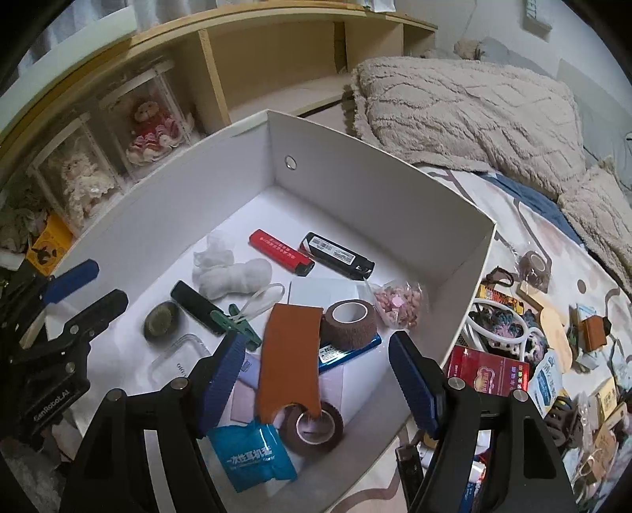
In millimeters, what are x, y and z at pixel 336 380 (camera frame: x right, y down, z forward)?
(16, 94, 197)

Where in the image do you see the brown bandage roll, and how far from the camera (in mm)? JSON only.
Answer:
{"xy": [348, 323], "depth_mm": 187}

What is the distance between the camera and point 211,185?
23.9 cm

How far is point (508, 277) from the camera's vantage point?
0.249 metres

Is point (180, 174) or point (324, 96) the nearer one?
point (180, 174)

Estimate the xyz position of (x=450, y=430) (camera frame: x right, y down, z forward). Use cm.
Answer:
(3.8, 4.5, 5.1)

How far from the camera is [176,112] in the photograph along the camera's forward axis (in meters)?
0.327

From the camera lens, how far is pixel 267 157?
0.278 m

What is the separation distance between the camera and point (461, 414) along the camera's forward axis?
0.183 feet

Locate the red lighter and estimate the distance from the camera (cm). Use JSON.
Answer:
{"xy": [278, 256], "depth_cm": 25.4}

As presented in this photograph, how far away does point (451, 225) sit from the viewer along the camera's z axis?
18.5 centimetres

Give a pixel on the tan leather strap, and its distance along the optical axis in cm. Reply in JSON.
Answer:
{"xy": [290, 355], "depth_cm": 18.4}

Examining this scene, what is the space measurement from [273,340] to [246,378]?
41 millimetres

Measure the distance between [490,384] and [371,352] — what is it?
113 millimetres

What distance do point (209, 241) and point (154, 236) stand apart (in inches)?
2.59

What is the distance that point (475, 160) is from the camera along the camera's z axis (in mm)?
357

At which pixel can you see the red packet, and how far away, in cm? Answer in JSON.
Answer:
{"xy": [488, 373], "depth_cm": 14.6}

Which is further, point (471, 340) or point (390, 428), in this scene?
point (471, 340)

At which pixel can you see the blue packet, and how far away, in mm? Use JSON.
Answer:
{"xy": [347, 351], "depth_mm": 201}

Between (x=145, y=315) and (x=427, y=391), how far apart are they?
280 mm

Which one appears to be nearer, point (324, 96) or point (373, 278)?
point (373, 278)

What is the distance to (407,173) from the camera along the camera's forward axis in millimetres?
182

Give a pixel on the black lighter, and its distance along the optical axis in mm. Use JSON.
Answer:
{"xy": [337, 255], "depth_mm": 252}
